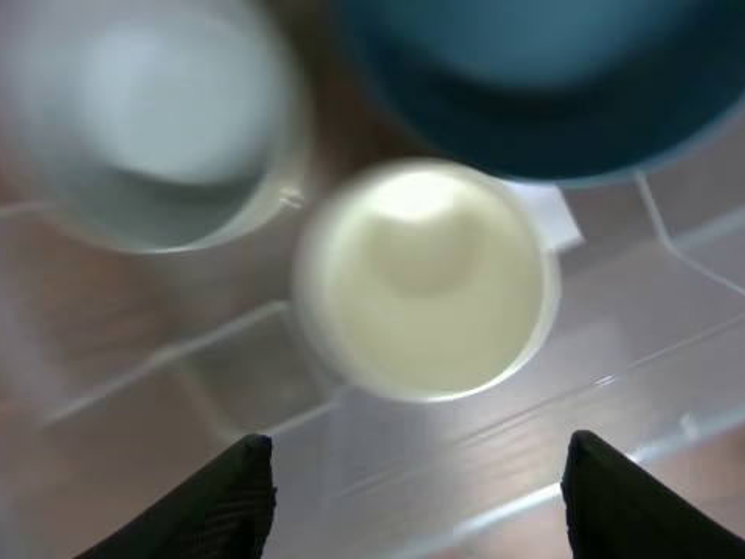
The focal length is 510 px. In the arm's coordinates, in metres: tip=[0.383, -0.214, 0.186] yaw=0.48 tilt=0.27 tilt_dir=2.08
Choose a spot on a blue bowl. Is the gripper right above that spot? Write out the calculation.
Blue bowl: at (556, 90)
Going straight down, the gripper lands at: (406, 338)
Gap right in the image ≈ 0.067 m
Gap up in the image ≈ 0.096 m
Image right, in the arm's axes = (cos(yaw), sin(yaw)) = (cos(0.48), sin(0.48)) = (0.887, 0.462)
Image up, in the arm's axes = (-sin(yaw), cos(yaw)) = (-0.462, 0.887)
Move = gap right · image right + gap up · image up = 0.067 · (0.887, 0.462) + 0.096 · (-0.462, 0.887) = (0.015, 0.116) m
New position = tip + move = (0.383, -0.214) + (0.015, 0.116) = (0.398, -0.098) m
Distance to move = √(0.015² + 0.116²) = 0.117 m
Lined up (within 0.02 m)? 0.117 ≥ 0.02, so no
